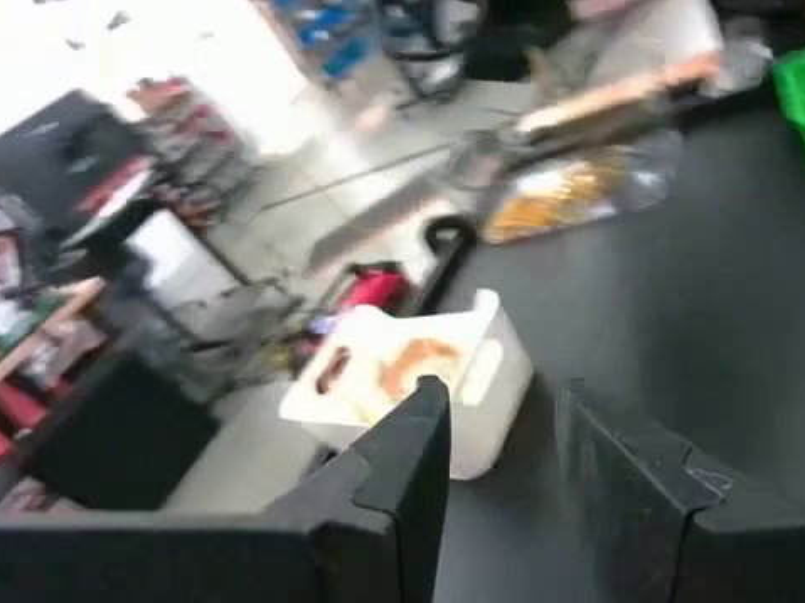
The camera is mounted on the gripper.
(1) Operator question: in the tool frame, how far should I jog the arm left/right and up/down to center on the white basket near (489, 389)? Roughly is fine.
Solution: right by 2cm, down by 15cm
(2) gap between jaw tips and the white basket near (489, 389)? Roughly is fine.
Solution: 31cm
